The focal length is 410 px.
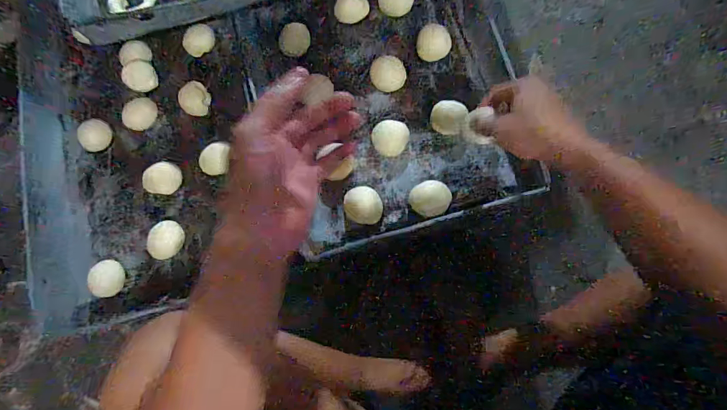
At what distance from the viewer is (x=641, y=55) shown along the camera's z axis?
1.686ft

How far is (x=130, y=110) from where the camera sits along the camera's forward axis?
2.362ft

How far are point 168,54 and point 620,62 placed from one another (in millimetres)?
729

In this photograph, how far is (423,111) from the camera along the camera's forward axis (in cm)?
66.4

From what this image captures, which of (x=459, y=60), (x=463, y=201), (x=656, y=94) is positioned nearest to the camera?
(x=656, y=94)

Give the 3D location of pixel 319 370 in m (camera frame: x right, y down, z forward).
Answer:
(-0.044, 0.163, 0.401)

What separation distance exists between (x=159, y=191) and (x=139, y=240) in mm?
97

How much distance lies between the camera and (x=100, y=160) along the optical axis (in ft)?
2.355

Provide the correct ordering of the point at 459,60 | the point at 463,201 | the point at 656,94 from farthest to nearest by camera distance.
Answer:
the point at 459,60 > the point at 463,201 > the point at 656,94

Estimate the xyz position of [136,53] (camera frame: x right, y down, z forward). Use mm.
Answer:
(-403, -269, 720)

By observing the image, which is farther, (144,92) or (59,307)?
(144,92)

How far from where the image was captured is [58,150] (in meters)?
0.728

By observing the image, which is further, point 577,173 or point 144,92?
point 144,92

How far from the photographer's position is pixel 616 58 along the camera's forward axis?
1.767 ft

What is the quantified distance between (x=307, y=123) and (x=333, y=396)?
441mm

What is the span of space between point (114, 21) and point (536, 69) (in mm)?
705

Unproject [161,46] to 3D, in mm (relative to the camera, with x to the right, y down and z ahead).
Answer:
(-364, -287, 733)

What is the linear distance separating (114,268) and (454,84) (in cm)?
62.8

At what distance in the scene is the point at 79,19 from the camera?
681 mm

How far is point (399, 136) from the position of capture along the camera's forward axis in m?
0.650

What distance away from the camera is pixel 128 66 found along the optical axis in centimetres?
71.9

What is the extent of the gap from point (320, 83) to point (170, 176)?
11.69 inches

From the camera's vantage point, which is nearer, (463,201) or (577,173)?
(577,173)
